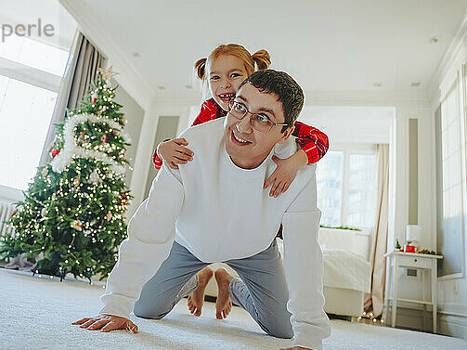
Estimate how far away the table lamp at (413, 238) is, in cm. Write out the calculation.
Edges: (413, 224), (412, 252)
Physical size: about 33.9 cm
Size in pixels = sqrt((413 - 412)^2 + (252 - 224)^2) = 28 px
Focal length: about 380 px
Distance = focal length * physical size / size in pixels = 380 * 33.9 / 28 = 460.1 cm
